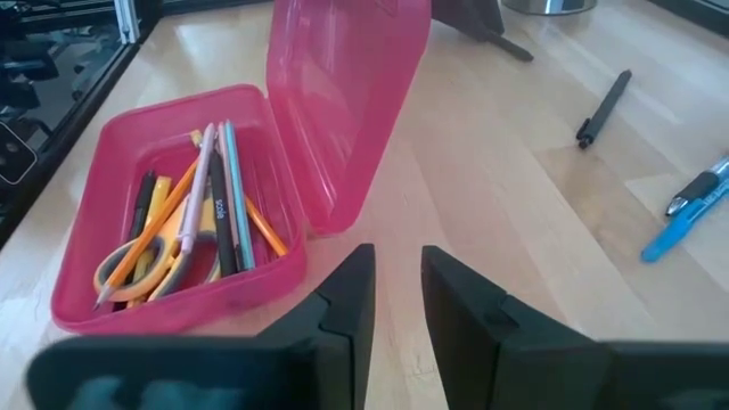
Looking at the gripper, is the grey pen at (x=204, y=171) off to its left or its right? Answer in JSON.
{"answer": "left"}
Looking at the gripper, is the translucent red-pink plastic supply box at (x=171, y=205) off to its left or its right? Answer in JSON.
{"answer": "left"}
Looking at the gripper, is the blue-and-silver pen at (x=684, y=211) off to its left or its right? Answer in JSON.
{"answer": "right"}
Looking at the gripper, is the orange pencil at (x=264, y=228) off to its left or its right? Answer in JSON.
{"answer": "left"}
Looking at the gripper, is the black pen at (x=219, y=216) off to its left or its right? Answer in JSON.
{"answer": "left"}
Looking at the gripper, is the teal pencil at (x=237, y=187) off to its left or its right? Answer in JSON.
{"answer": "left"}
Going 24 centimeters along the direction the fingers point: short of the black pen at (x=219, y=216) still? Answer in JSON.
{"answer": false}
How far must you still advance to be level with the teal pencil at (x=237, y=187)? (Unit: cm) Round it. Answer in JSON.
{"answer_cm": 17}
